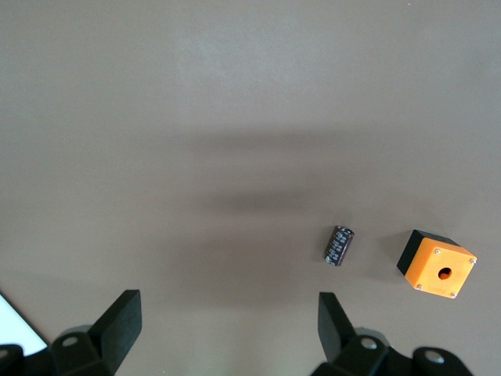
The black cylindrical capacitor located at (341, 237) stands 1.0 inches high.
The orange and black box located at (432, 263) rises 2.3 inches from the table.
